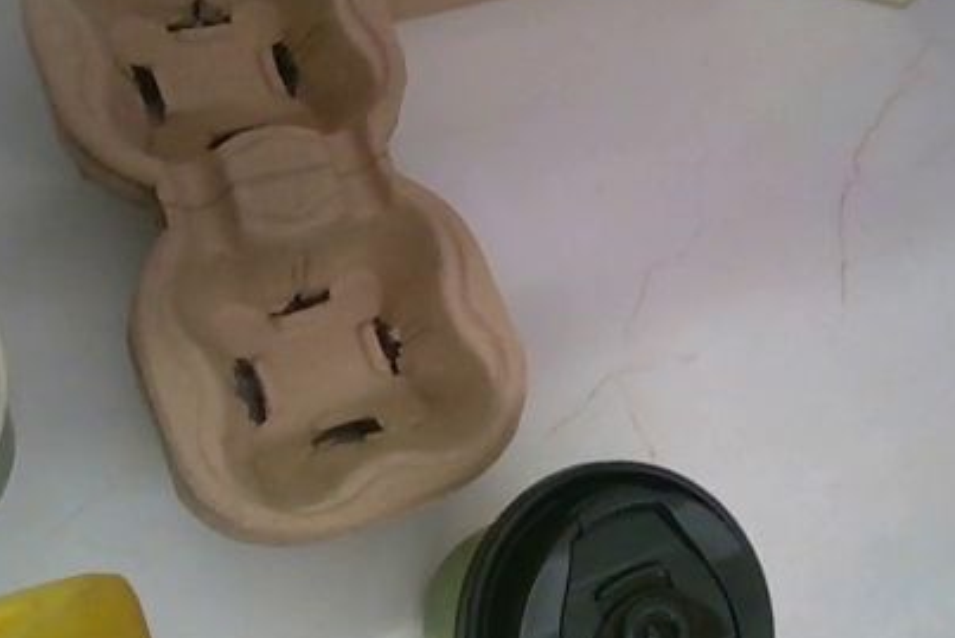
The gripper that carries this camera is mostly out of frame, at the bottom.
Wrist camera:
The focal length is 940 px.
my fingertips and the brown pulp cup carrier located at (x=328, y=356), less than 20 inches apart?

yes

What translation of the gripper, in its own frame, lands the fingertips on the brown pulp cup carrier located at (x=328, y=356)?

3.7 inches to the left, then 3.5 inches down, then 7.9 inches forward

